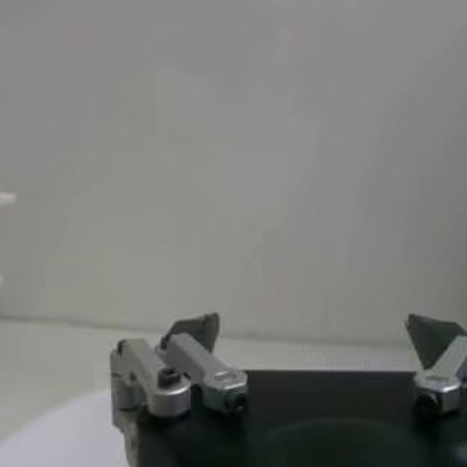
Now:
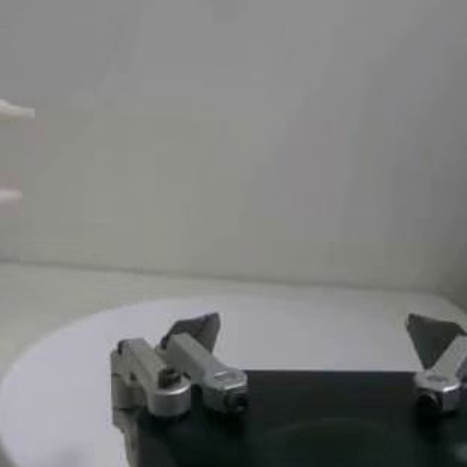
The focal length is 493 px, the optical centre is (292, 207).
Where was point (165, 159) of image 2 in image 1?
[176, 217]
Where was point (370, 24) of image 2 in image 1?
[380, 72]
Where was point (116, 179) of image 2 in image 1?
[128, 237]
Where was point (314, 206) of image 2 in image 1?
[328, 260]
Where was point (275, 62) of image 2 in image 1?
[283, 115]
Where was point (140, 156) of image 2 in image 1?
[151, 214]
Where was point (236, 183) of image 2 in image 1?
[247, 239]
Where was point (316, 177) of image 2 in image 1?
[329, 230]
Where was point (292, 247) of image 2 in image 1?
[306, 302]
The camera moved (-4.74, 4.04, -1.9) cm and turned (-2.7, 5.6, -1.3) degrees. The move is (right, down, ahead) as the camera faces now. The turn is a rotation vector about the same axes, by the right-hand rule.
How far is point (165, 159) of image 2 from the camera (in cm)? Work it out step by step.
In image 1: (176, 217)
Lens distortion: small
With the camera's turn undone = (176, 217) rotated by (2.7, -5.6, 1.3) degrees = (124, 190)
Parallax in x = 124 - 165 = -41 px
Pixels from centre = 124 - 292 = -168 px
Depth = (focal length * move right - pixels from centre * move ahead) / parallax = (493 * (-4.74) - (-168) * (-1.9)) / (-41) = (-2336.82 - 319.2) / (-41) = -2656.02 / (-41) = 64.8 cm
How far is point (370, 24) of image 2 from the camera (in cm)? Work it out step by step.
In image 1: (380, 72)
Lens distortion: small
With the camera's turn undone = (380, 72) rotated by (2.7, -5.6, 1.3) degrees = (335, 50)
Parallax in x = 335 - 370 = -35 px
Pixels from centre = 335 - 292 = 43 px
Depth = (focal length * move right - pixels from centre * move ahead) / parallax = (493 * (-4.74) - 43 * (-1.9)) / (-35) = (-2336.82 - (-81.7)) / (-35) = -2255.12 / (-35) = 64.4 cm
